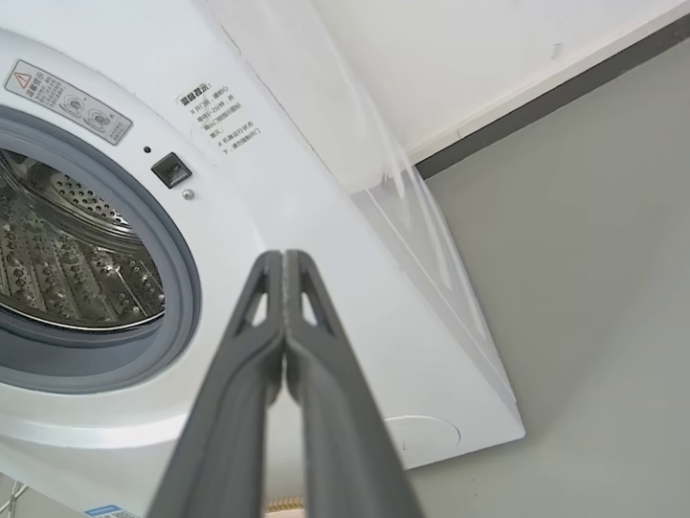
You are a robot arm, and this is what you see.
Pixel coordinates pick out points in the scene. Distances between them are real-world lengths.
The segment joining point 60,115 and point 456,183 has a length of 77.3 cm.
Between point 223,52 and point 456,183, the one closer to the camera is point 223,52.
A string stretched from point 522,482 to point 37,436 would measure 55.4 cm.
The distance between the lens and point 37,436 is 52.7 cm.
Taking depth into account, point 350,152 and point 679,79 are 69.3 cm apart.
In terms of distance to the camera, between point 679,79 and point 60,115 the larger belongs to point 679,79.
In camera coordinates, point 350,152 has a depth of 41.2 cm.
